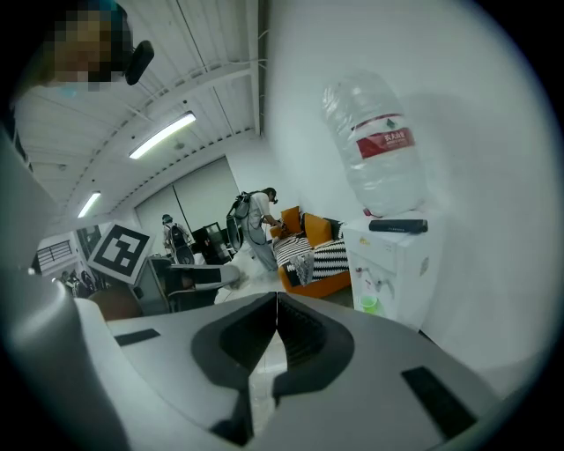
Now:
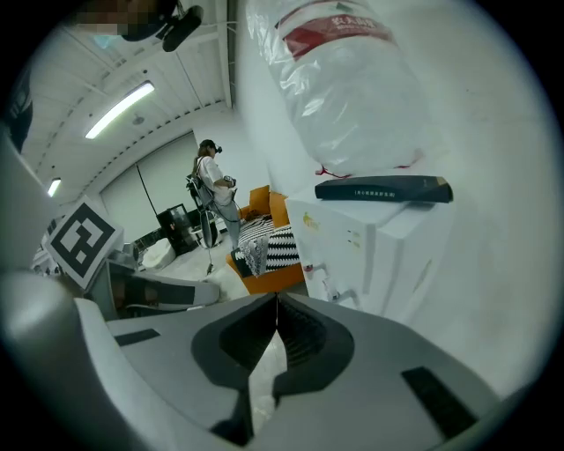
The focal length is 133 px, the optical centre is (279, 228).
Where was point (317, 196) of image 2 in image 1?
[370, 229]
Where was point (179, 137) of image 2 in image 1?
[212, 162]
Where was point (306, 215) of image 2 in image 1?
[361, 238]
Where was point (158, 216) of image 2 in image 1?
[193, 232]
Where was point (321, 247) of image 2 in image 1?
[370, 254]
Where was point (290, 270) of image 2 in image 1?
[331, 280]
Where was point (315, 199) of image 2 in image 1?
[368, 230]
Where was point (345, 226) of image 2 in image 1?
[385, 243]
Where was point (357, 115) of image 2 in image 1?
[389, 191]
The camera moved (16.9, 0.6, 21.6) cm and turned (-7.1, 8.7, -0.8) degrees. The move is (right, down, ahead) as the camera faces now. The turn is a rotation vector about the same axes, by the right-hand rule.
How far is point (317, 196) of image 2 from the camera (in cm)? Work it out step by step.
In image 1: (370, 229)
Lens distortion: too large to triangulate
Depth ≈ 19.6 cm
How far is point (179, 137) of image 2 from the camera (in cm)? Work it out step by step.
In image 1: (212, 162)
Lens distortion: too large to triangulate
Depth ≈ 218.3 cm
